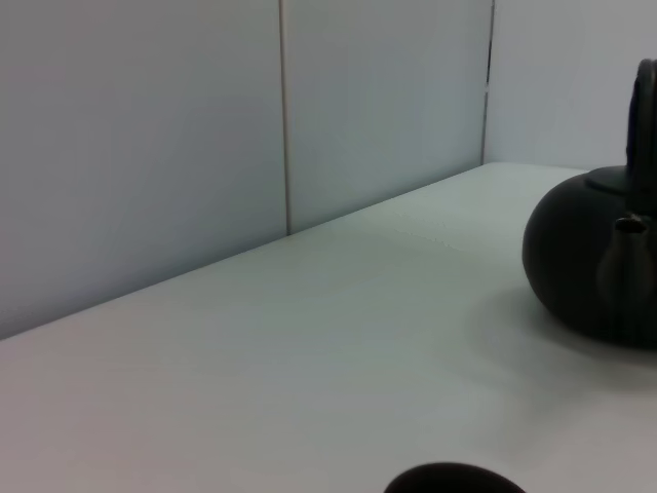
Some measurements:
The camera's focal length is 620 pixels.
I wonder if the spot at pixel (67, 297) is further away from the camera than the spot at pixel (207, 258). Write 1 for yes and 0 for no.
0

I wonder if the spot at pixel (349, 288) is further away from the camera than the spot at pixel (38, 64). Write 1 for yes and 0 for no.
1

I wonder if the spot at pixel (495, 334) is further away from the camera than the spot at pixel (187, 247). Write 1 for yes and 0 for no.
0

In this picture, how far from the camera is the spot at pixel (619, 321)? Round it.
13 in.

Measure how far the spot at pixel (619, 321) and the spot at pixel (67, 297) are from each other. Round it.
13 in.

